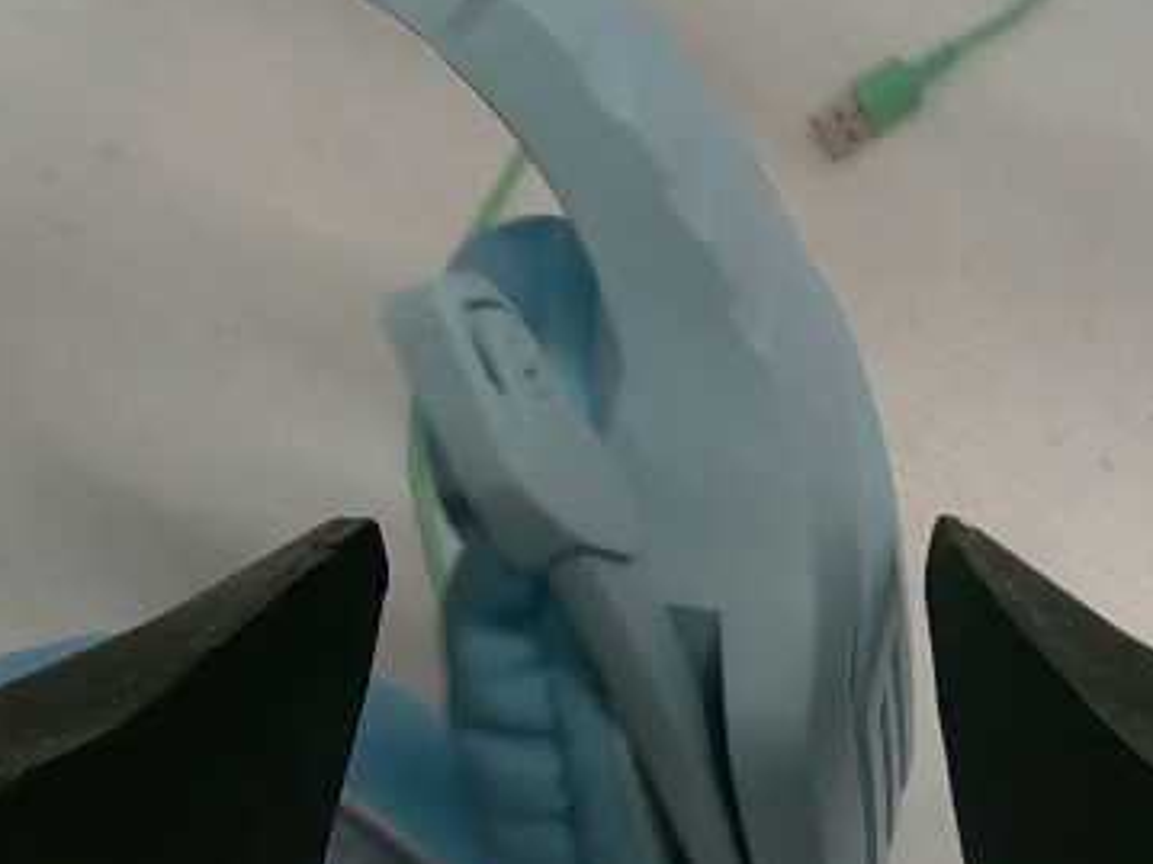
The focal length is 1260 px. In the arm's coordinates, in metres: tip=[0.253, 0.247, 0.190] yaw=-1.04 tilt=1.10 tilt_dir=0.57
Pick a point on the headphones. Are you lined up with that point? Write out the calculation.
Headphones: pixel (672, 627)
Going straight down, the gripper lands at: (651, 554)
Gap right in the image ≈ 0.005 m
Gap up in the image ≈ -0.010 m
Image right, in the arm's axes = (cos(yaw), sin(yaw)) = (cos(-1.04), sin(-1.04)) = (0.506, -0.862)
Image up, in the arm's axes = (-sin(yaw), cos(yaw)) = (0.862, 0.506)
Move = gap right × image right + gap up × image up = 0.005 × (0.506, -0.862) + (-0.010) × (0.862, 0.506) = (-0.006, -0.009) m
Goal = tip + move = (0.253, 0.247) + (-0.006, -0.009) = (0.247, 0.238) m
Distance to move = √((-0.006)² + (-0.009)²) = 0.011 m
Lined up (within 0.02 m)? 0.011 < 0.02, so yes
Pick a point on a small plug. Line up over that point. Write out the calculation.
Small plug: pixel (884, 91)
Going straight down, the gripper lands at: (651, 554)
Gap right in the image ≈ 0.040 m
Gap up in the image ≈ 0.138 m
Image right, in the arm's axes = (cos(yaw), sin(yaw)) = (cos(-1.04), sin(-1.04)) = (0.506, -0.862)
Image up, in the arm's axes = (-sin(yaw), cos(yaw)) = (0.862, 0.506)
Move = gap right × image right + gap up × image up = 0.040 × (0.506, -0.862) + 0.138 × (0.862, 0.506) = (0.139, 0.035) m
Goal = tip + move = (0.253, 0.247) + (0.139, 0.035) = (0.392, 0.282) m
Distance to move = √(0.139² + 0.035²) = 0.143 m
Lined up to begin with (within 0.02 m)? 0.143 ≥ 0.02, so no
